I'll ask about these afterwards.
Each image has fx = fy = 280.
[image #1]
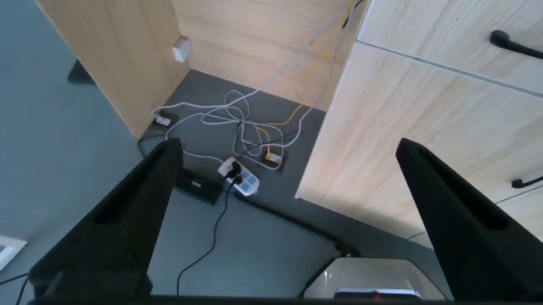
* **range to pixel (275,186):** 1079 millimeters
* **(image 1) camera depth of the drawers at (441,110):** 494 millimeters
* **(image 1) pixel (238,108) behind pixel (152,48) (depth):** 185 millimeters
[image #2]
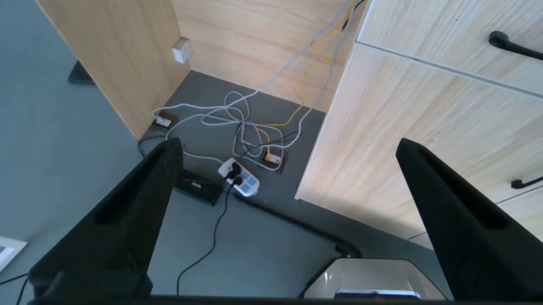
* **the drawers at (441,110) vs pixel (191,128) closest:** the drawers at (441,110)
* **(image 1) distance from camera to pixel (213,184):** 1043 millimeters
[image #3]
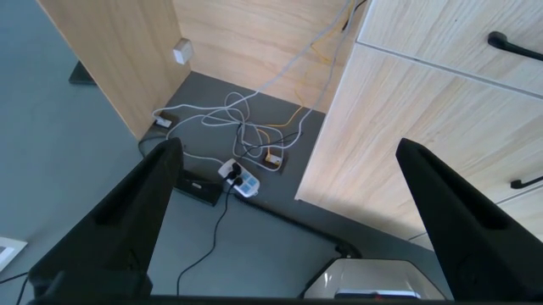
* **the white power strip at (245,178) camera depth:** 1069 millimeters
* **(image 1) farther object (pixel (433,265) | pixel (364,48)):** pixel (433,265)
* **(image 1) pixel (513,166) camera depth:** 546 millimeters
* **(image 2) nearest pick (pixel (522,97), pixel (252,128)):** pixel (522,97)
